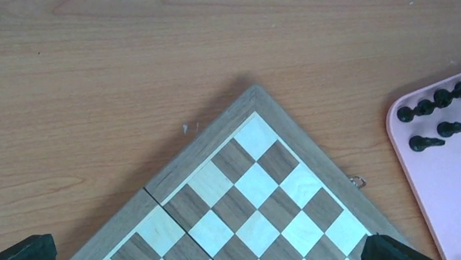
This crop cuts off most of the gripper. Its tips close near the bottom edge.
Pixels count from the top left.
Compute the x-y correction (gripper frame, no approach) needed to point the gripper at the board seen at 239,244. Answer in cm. Move 2.7 centimeters to the right and 13.6 centimeters down.
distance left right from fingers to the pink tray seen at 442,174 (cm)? I'd say 25.4 centimeters to the right.
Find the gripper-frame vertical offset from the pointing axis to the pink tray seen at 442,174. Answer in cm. You'd move 11.6 centimeters down.
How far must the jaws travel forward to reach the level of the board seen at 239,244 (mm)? Roughly 151 millimeters ahead of the tips.
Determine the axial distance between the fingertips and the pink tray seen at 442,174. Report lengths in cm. 23.6 centimeters forward.
